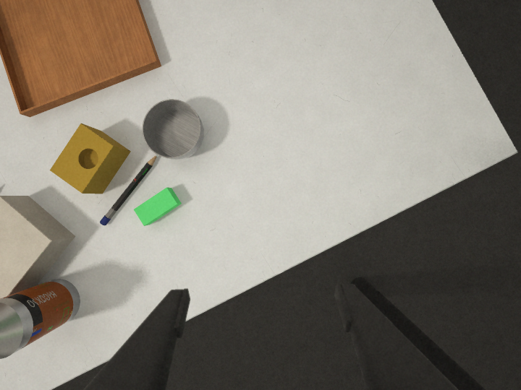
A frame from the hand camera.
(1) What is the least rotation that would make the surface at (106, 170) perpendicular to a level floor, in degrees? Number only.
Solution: 0
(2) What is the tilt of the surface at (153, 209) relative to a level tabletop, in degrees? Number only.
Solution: 0
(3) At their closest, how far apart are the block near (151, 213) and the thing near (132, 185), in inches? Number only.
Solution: 0.9
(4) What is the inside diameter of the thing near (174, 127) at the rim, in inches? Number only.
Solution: 3.0
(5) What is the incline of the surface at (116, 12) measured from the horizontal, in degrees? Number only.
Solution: 0
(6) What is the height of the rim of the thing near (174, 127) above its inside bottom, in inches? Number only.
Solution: 1.3
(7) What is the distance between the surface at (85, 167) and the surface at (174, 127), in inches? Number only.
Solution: 5.1
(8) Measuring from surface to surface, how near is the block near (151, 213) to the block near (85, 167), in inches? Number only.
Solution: 2.3
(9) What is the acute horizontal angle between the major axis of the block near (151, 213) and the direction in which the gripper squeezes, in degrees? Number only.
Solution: 31
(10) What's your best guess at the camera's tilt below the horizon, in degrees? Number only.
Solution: 87
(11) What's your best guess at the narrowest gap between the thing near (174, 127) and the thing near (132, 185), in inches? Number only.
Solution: 0.2
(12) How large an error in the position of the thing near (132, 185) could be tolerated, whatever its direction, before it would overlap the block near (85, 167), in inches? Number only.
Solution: 1.0
